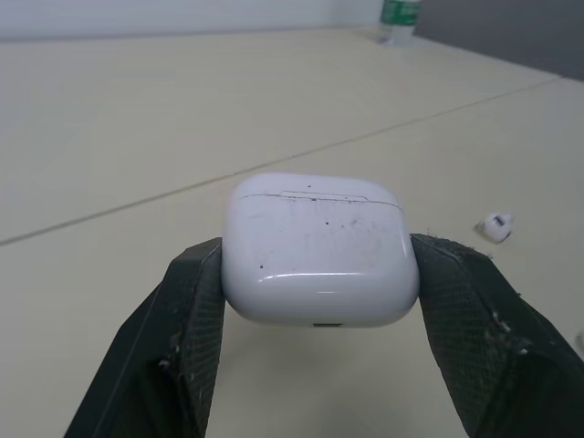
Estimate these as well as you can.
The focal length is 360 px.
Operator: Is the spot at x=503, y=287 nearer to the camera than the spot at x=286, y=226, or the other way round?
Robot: Should be the spot at x=503, y=287.
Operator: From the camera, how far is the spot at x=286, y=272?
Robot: It's about 8.2 cm away.
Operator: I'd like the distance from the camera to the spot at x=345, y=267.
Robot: Its depth is about 8.4 cm.
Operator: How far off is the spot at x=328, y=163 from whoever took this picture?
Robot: Roughly 27.2 cm.
